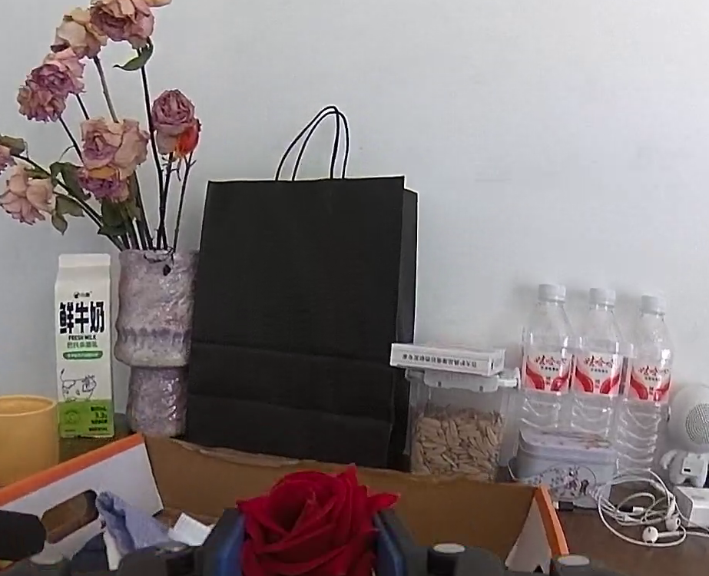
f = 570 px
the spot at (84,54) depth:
61.8 centimeters
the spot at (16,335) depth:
88.7 centimeters
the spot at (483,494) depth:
38.7 centimeters
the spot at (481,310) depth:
69.5 centimeters
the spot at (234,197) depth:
67.3 centimeters
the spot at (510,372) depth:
58.5 centimeters
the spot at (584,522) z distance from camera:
48.7 centimeters
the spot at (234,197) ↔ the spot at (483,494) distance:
45.1 centimeters
